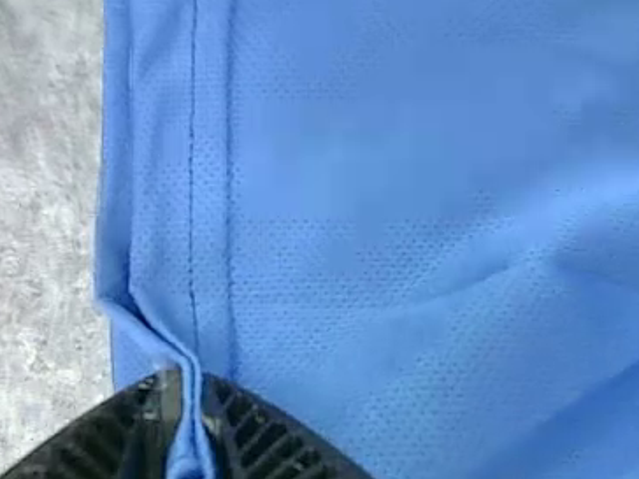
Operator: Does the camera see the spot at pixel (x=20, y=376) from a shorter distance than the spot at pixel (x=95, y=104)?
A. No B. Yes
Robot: A. No
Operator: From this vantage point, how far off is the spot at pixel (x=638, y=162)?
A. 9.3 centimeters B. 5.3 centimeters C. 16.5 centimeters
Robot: C. 16.5 centimeters
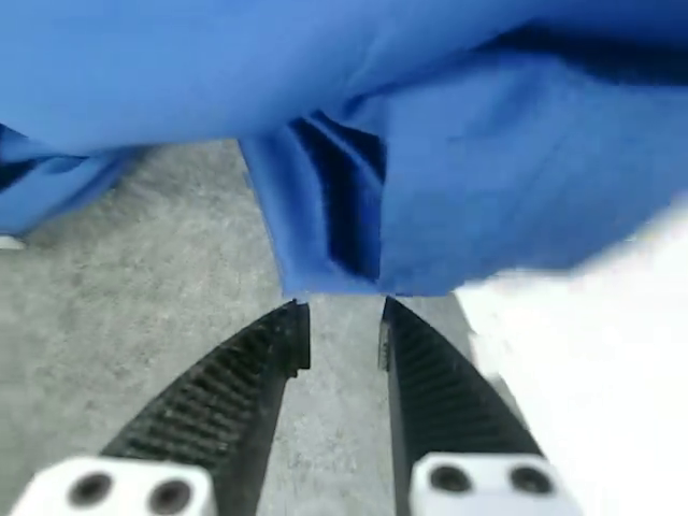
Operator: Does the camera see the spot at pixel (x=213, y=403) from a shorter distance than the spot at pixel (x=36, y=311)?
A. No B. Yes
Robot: B. Yes
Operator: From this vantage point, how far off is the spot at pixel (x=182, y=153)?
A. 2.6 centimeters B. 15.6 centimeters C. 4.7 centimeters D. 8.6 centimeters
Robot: B. 15.6 centimeters
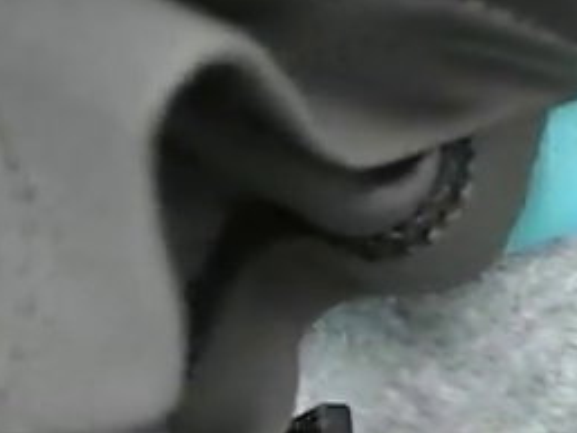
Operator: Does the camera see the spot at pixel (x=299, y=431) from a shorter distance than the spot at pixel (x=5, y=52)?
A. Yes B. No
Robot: B. No
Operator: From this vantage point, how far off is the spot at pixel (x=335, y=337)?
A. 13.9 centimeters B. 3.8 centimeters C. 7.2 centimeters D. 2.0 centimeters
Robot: A. 13.9 centimeters
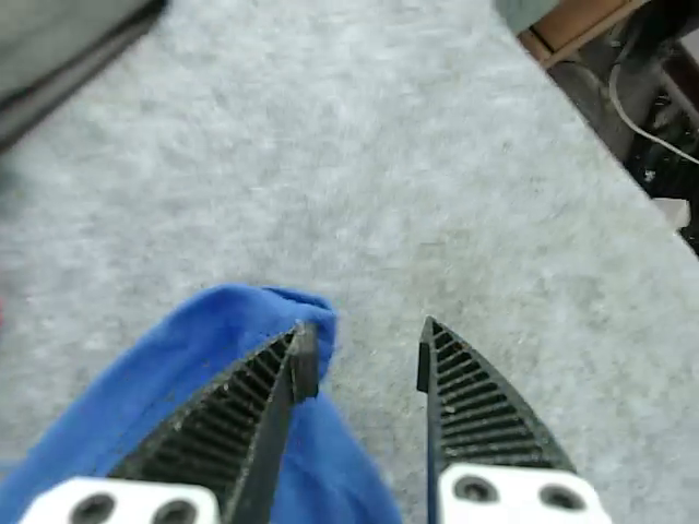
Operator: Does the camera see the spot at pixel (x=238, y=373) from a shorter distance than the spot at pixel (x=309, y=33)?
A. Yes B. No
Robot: A. Yes
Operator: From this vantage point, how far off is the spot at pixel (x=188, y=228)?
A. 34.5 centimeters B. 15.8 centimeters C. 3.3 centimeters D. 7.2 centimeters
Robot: B. 15.8 centimeters
